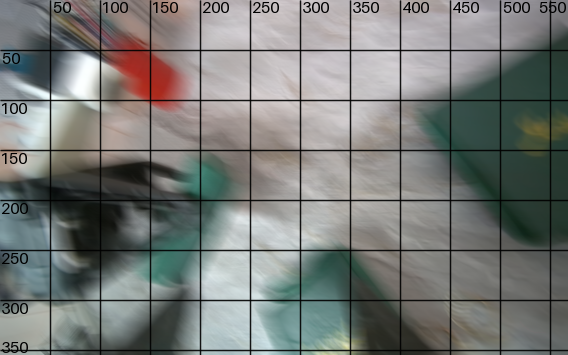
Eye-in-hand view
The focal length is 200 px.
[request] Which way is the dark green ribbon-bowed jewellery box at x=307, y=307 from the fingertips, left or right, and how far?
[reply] Right by 2.4 centimeters.
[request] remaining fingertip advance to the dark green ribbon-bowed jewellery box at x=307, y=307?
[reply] 2.6 centimeters.
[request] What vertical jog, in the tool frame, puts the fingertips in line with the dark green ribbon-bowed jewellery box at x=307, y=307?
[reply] Down by 5.6 centimeters.
